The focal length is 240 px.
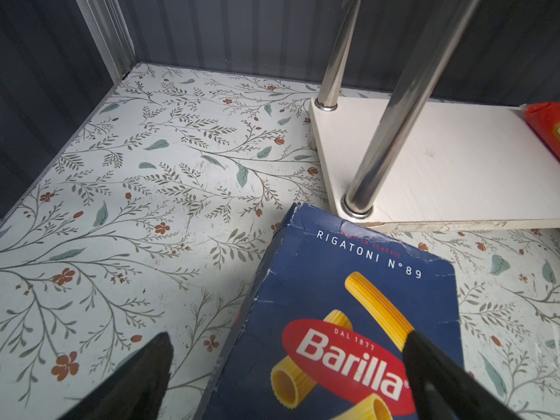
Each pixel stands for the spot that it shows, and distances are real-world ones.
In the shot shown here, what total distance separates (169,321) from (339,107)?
0.980 ft

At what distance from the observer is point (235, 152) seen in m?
0.343

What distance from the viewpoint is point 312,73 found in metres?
0.507

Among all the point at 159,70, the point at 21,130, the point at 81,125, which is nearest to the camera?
the point at 21,130

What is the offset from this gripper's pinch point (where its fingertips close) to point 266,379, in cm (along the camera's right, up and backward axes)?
(-1.0, -3.9, -4.1)

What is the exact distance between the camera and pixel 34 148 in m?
0.343

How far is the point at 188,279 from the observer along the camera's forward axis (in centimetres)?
23.6

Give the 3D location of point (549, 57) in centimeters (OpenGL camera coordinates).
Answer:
(54.3, 28.6, -45.4)

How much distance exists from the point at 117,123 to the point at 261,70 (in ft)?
0.984

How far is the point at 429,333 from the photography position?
159mm

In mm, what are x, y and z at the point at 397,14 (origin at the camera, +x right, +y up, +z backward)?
(215, 333, -421)

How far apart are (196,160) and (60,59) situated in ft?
0.898

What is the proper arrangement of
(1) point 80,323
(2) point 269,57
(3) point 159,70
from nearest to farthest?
1. (1) point 80,323
2. (3) point 159,70
3. (2) point 269,57

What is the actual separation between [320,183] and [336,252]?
0.148 metres

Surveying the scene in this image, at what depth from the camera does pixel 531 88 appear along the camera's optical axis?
0.501m

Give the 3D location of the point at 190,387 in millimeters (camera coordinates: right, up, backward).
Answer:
(-70, -130, -188)

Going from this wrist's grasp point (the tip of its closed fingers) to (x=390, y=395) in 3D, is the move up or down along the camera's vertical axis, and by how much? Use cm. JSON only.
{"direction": "down", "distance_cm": 5.1}

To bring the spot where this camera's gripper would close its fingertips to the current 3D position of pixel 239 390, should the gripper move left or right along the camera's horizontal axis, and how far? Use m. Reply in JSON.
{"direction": "left", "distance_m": 0.025}

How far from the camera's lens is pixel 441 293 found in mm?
175

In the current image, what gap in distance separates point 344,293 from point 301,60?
0.472 meters

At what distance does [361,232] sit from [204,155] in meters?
0.239

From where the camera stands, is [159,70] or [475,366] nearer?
[475,366]

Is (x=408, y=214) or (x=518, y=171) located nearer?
(x=408, y=214)

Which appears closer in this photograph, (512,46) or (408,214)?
(408,214)

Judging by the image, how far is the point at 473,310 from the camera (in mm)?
237

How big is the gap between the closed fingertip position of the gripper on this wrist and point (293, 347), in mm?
60

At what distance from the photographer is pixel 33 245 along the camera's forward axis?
24.4 cm
